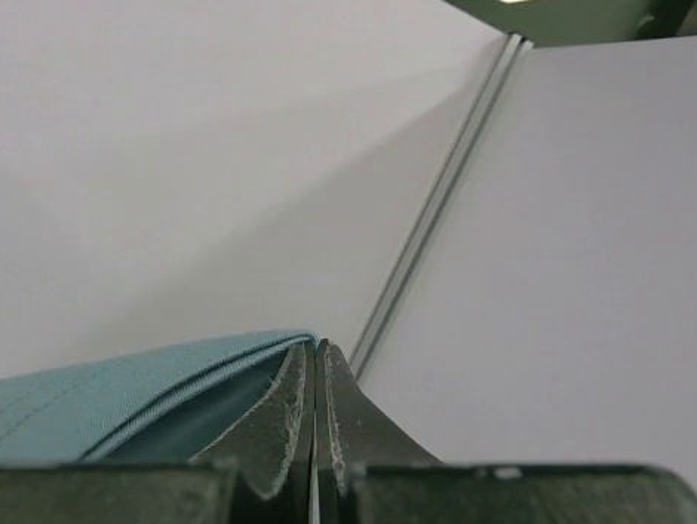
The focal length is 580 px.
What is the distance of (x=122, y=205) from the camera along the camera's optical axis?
2.558 ft

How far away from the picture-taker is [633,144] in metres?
0.676

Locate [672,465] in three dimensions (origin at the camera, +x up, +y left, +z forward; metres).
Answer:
(-0.169, -0.269, 0.485)

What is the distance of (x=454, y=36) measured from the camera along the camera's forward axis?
79.9 cm

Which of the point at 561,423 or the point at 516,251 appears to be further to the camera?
the point at 516,251

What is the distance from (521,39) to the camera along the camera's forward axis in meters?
0.892

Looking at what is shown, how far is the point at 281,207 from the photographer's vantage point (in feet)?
2.713

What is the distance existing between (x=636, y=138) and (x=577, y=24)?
2.497ft

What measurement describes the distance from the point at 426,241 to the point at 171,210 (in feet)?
1.249

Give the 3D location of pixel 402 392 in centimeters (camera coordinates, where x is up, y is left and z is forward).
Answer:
(-17.9, -7.3, 79.3)

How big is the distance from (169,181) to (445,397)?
46.3 cm

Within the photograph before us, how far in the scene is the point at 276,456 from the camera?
7.7 centimetres

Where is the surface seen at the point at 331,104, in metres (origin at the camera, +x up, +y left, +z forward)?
(0.215, 0.024, 0.799)

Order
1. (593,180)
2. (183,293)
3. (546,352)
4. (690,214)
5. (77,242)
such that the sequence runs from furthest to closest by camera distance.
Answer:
(183,293)
(77,242)
(593,180)
(546,352)
(690,214)

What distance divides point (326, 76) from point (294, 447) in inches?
29.74

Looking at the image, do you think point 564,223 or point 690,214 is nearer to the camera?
point 690,214

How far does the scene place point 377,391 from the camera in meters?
0.836

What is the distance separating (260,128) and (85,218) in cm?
26.9

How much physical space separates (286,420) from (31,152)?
30.64 inches

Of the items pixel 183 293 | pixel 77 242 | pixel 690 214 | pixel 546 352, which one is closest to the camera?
pixel 690 214

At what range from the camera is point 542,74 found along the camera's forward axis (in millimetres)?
864

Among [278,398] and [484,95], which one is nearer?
[278,398]

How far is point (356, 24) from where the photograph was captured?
0.770 meters
